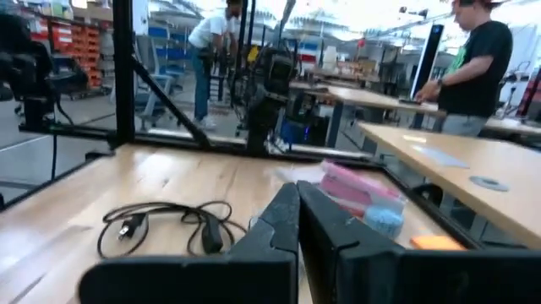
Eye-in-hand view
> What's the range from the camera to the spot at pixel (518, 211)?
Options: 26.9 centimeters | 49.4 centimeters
49.4 centimeters
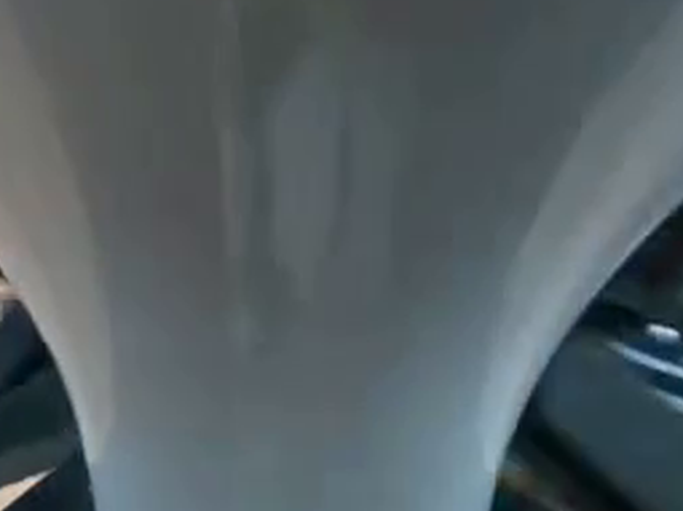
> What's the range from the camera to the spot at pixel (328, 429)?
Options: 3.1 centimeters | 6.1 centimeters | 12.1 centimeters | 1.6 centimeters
6.1 centimeters
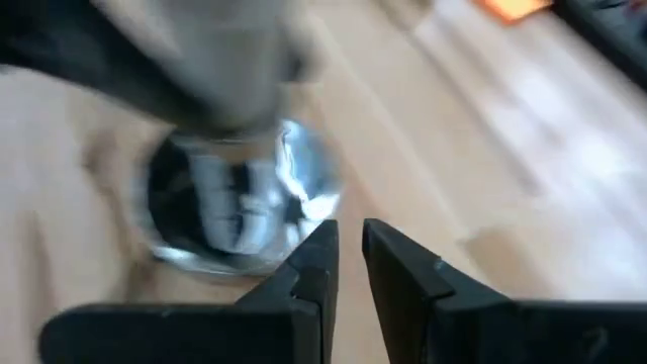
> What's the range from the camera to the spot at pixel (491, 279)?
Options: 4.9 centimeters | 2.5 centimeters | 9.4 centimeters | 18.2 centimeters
18.2 centimeters
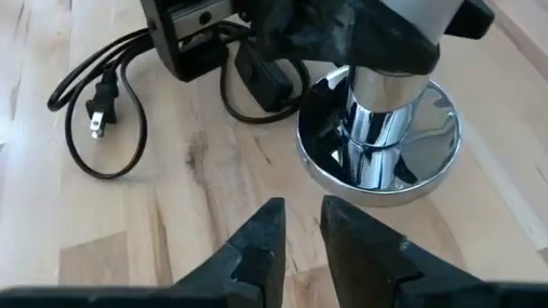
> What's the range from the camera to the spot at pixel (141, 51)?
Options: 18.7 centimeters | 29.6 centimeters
29.6 centimeters
